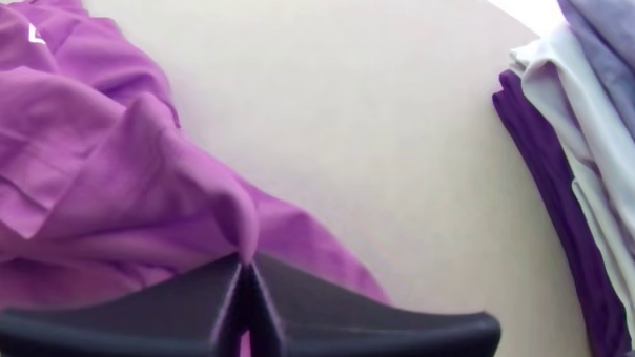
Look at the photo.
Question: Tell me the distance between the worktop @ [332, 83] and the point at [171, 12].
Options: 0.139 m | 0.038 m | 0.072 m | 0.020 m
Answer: 0.139 m

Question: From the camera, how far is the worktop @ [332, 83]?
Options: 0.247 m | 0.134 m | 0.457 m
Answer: 0.247 m

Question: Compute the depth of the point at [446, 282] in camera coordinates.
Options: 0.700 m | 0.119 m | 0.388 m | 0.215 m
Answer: 0.215 m

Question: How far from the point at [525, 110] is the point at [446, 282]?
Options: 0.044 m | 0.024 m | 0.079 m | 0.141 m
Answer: 0.141 m

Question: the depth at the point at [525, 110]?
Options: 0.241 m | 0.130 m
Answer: 0.241 m

